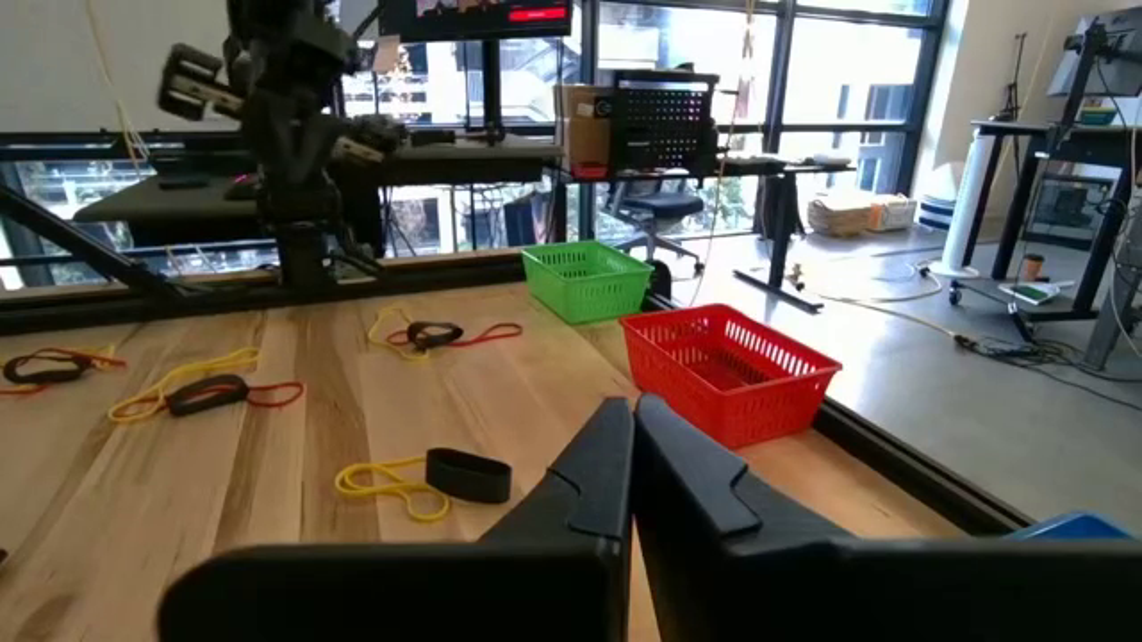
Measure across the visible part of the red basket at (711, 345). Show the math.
Actual size ≈ 16.6 cm
Edge pixels: (621, 321), (811, 419)
Size in the image = √((811 − 621)² + (419 − 321)²) = 214 px
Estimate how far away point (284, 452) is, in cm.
40.6
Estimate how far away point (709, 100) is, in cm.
241.6
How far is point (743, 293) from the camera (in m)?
3.319
